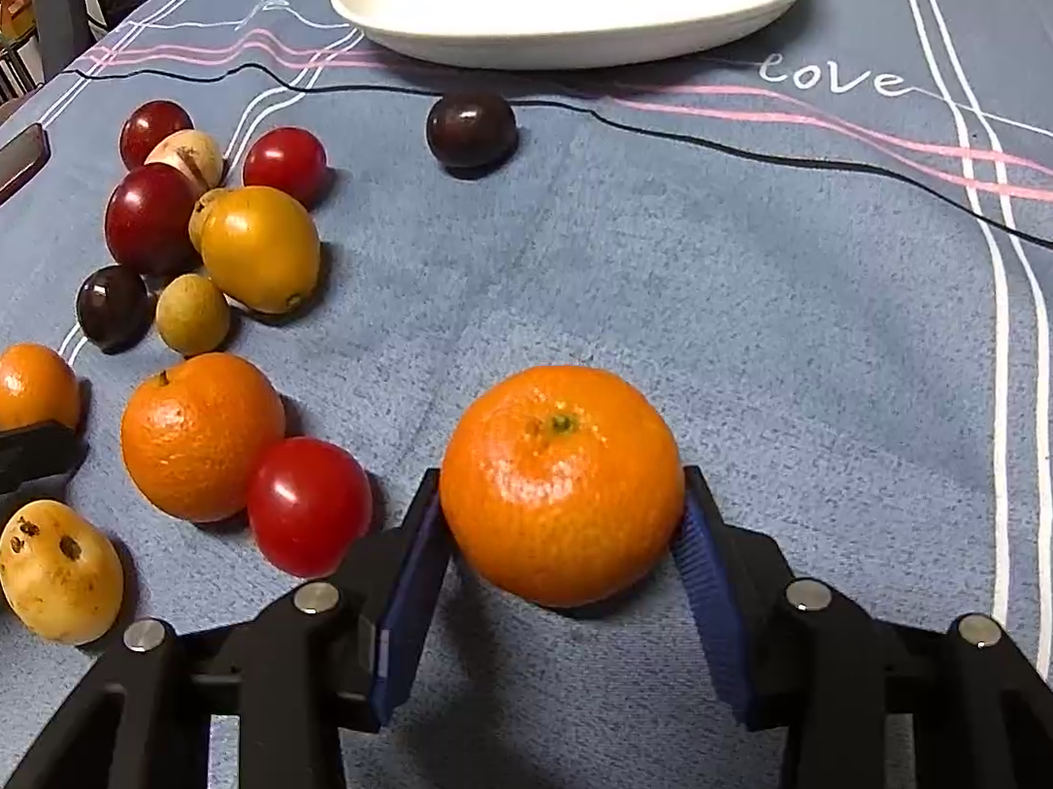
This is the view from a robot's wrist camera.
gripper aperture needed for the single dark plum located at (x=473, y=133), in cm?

3.2 centimeters

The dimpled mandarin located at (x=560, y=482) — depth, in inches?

3.7 inches

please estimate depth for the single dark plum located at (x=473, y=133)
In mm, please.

191 millimeters

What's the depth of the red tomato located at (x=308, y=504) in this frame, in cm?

11.0 centimeters

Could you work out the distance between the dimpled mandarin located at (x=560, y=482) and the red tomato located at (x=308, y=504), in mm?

55 millimeters

